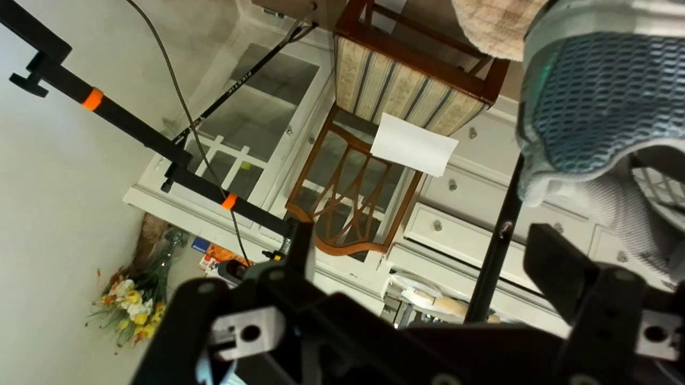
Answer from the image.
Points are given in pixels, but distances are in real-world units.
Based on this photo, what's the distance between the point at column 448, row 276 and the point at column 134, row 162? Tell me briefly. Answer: ~1.3 meters
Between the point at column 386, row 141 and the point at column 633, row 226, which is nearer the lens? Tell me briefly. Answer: The point at column 633, row 226 is nearer.
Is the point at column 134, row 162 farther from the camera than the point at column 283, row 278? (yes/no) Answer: Yes
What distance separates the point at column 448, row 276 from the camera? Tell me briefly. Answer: Roughly 1.5 meters.
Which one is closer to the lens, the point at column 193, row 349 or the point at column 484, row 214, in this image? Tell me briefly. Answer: The point at column 193, row 349 is nearer.
